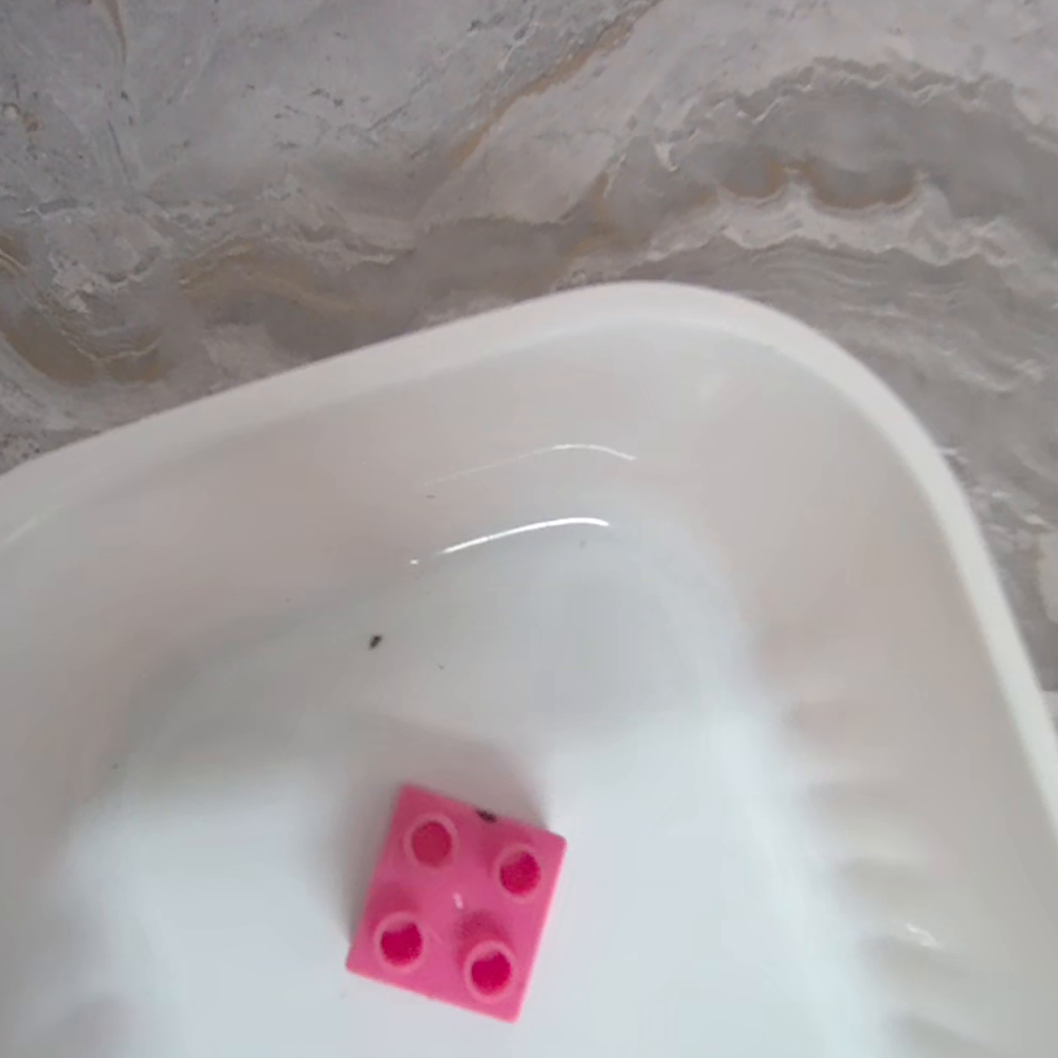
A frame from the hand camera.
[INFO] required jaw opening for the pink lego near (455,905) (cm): 3.1
